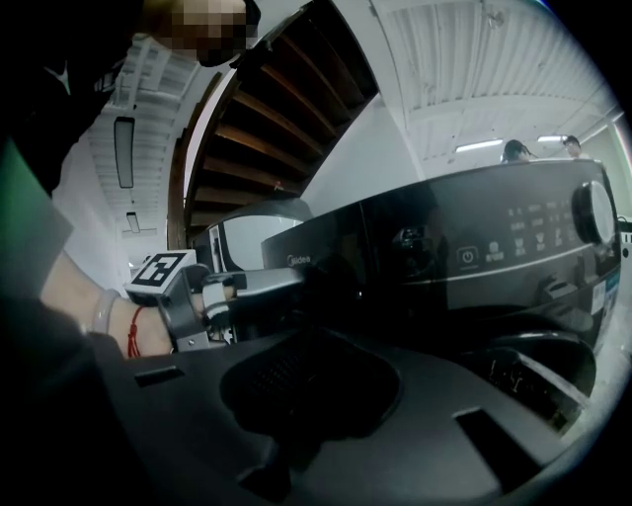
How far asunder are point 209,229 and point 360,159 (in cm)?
165.6

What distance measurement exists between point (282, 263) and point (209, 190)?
138.9 centimetres

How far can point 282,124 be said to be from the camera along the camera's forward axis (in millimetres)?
1034

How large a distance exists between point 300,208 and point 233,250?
0.342m

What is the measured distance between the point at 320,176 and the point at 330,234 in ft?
6.013

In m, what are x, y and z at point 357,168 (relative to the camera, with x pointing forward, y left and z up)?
(1.525, -0.471, 0.981)

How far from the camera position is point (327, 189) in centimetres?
172.8

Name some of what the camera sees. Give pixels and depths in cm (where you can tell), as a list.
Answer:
- control panel (493,246)
- drawer (330,255): 17.7 cm

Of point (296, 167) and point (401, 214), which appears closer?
point (401, 214)

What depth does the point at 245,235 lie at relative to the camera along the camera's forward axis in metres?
0.522

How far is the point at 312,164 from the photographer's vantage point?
5.613 ft

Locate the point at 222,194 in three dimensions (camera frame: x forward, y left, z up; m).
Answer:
(1.209, 0.886, 0.568)

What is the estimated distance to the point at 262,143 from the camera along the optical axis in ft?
3.620

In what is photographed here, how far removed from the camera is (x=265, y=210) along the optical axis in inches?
20.80

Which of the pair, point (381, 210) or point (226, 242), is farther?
point (226, 242)

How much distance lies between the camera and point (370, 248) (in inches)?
5.86

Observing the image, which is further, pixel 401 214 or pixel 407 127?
pixel 407 127

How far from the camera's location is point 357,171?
1531 millimetres
